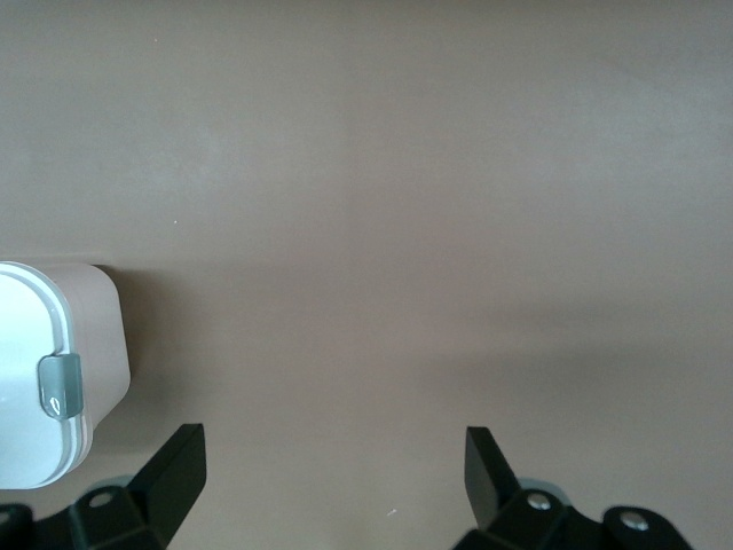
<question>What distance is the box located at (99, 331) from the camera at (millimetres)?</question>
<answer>around 499mm</answer>
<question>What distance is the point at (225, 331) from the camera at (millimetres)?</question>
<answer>around 584mm</answer>
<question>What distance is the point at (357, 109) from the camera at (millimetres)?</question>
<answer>around 541mm</answer>
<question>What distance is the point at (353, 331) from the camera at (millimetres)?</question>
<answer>around 582mm</answer>
